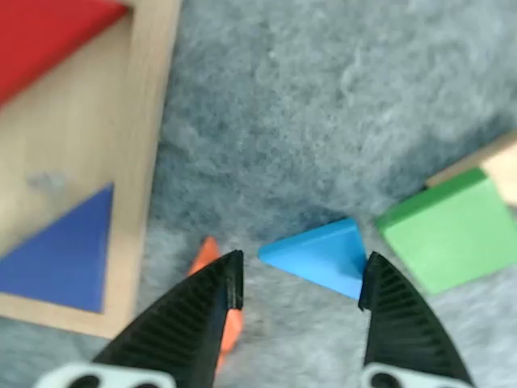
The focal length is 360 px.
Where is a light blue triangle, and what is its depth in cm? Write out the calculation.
Pixel: (323, 255)
Endpoints: (306, 279), (329, 224)
Size in pixels = √((329 − 306)² + (279 − 224)²) = 60 px
Physical size ≈ 2.0 cm
Distance from the camera = focal length × physical size / size in pixels = 360 × 2.0 / 60 = 12.0 cm
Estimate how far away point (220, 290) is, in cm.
10.5
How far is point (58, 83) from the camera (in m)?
0.115
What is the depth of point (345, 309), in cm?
13.7
